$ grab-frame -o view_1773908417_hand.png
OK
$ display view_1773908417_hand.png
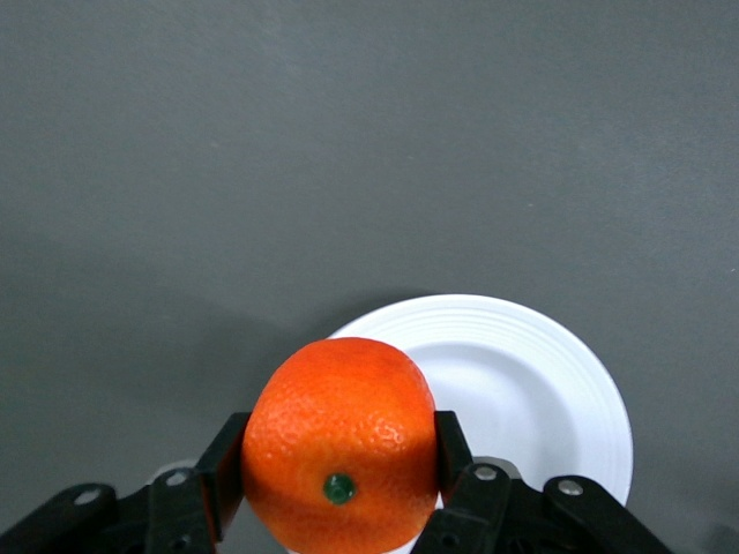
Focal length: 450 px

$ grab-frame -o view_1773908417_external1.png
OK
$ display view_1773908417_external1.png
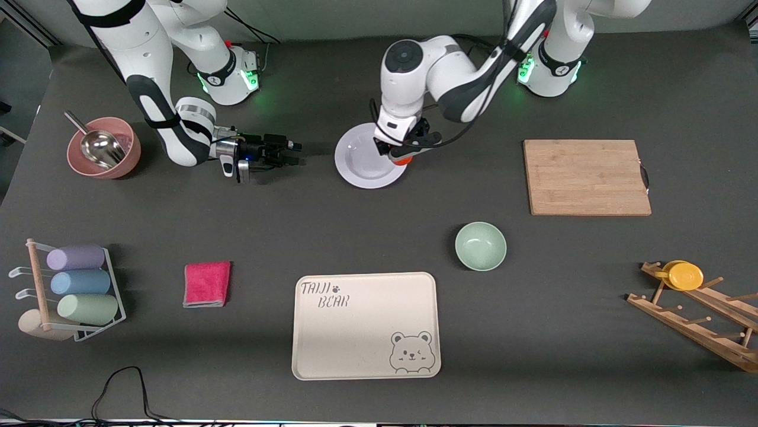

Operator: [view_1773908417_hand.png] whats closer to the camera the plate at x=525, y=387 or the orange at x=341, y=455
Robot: the orange
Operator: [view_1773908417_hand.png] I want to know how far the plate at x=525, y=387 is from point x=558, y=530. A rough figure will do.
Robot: approximately 7 inches
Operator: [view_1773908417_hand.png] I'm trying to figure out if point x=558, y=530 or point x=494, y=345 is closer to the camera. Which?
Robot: point x=558, y=530
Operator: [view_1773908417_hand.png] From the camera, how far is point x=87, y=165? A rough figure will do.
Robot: approximately 11 inches
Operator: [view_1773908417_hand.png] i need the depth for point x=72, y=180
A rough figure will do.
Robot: approximately 11 inches
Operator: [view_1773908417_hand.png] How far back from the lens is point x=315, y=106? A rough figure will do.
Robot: approximately 11 inches
